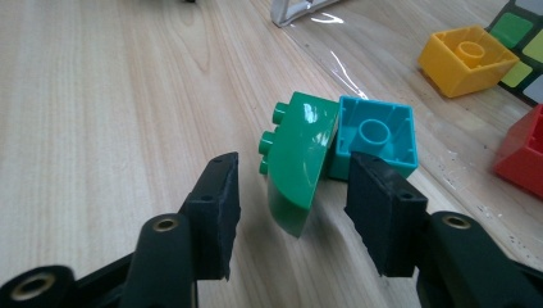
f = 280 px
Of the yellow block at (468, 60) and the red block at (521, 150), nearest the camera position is the red block.
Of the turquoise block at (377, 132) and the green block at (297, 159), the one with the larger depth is the turquoise block.
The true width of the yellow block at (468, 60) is 4 centimetres.
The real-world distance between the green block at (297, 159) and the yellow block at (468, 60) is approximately 11 centimetres.
